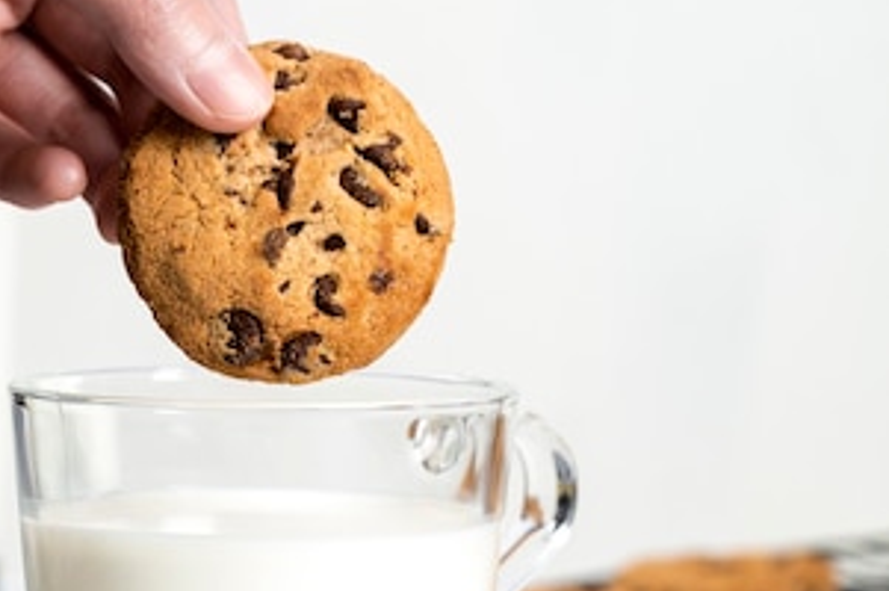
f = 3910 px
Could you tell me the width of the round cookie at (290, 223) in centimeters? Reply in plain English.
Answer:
About 6.0 centimeters, judging by the image.
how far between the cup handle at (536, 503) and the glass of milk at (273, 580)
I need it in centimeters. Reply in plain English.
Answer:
I'd say 9.1 centimeters.
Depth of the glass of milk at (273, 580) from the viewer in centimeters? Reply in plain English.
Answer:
That's 70.5 centimeters.
